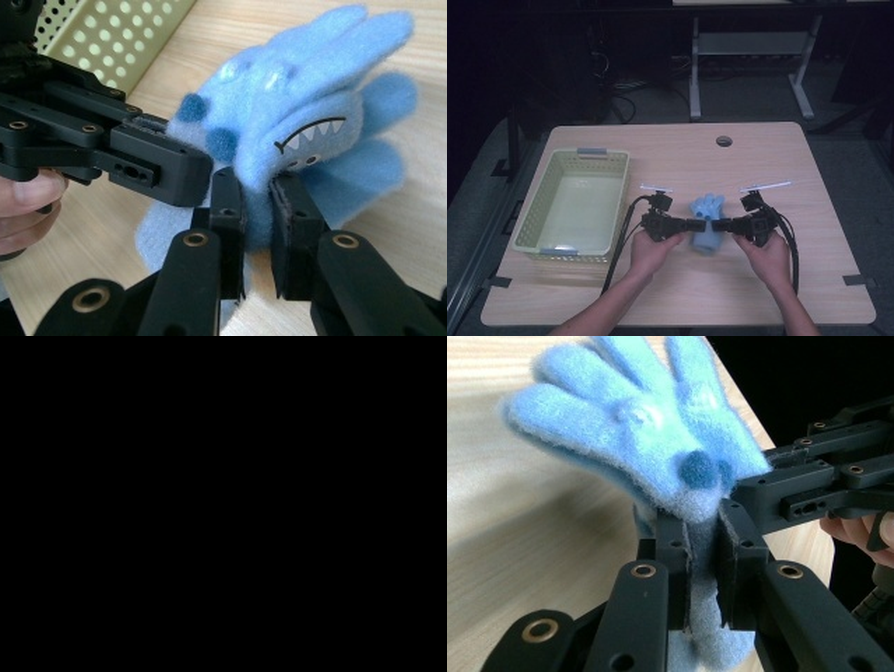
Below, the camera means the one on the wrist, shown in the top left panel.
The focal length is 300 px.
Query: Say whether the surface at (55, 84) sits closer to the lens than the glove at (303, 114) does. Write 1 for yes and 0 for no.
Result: 0
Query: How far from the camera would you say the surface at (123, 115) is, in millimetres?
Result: 137 mm
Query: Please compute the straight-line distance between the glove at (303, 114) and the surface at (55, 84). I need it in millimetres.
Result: 119 mm
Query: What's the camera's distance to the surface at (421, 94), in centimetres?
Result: 16.3 cm
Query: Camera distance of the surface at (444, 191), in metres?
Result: 0.142 m
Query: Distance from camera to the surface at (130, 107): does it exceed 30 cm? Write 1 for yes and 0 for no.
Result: 0
